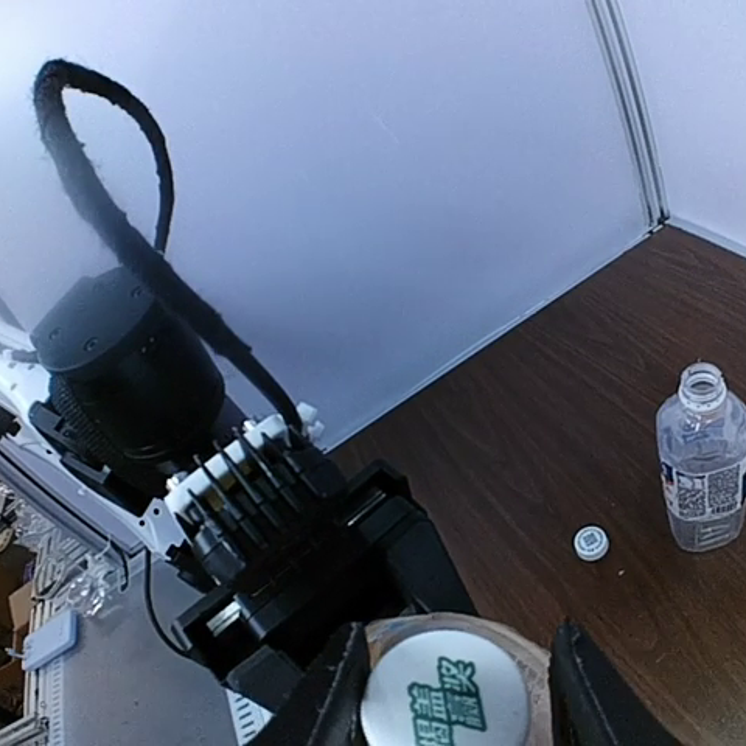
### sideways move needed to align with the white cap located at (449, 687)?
left: 0.2 cm

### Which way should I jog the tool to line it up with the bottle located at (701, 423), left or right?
right

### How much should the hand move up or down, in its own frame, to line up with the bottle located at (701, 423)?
down: 6.7 cm

